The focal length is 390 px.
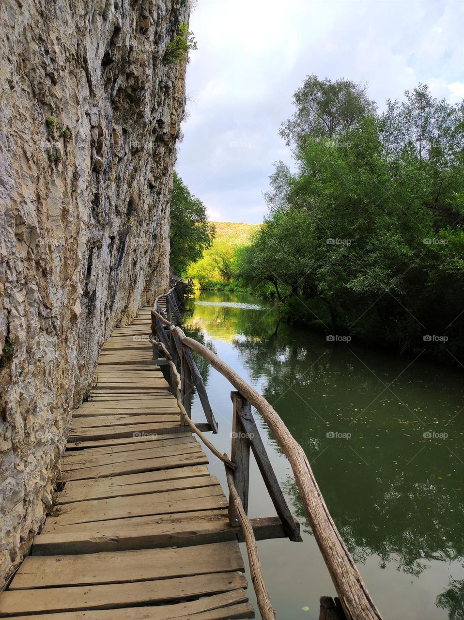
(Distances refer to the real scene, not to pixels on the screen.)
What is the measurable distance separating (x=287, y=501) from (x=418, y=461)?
2.37 metres

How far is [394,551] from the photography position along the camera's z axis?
429cm

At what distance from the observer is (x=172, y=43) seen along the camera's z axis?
8.30 m

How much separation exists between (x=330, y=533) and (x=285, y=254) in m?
15.9

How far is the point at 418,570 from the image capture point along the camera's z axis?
13.1 feet

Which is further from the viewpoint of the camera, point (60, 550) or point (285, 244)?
point (285, 244)

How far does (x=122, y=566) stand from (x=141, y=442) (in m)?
1.60

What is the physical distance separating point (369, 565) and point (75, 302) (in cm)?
396

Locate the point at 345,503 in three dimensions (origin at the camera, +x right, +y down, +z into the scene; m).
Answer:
(1.47, 2.50, 5.02)

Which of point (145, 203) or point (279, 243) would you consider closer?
point (145, 203)

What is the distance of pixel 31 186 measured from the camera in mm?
2115

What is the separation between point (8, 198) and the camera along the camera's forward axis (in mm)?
1867

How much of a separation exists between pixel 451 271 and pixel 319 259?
22.7 feet

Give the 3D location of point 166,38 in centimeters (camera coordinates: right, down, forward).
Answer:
(-131, -542, 774)

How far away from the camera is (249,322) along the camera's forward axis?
22641mm

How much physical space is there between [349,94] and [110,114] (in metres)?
22.3

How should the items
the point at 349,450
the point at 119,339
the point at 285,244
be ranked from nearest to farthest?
the point at 349,450
the point at 119,339
the point at 285,244

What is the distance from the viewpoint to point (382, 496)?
518 cm

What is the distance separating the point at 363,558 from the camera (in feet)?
13.6

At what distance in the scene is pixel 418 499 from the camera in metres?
5.14

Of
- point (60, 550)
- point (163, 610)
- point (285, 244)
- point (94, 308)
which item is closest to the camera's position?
point (163, 610)

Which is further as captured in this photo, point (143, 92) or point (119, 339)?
point (119, 339)

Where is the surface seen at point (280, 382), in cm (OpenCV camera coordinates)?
(126, 191, 1016)
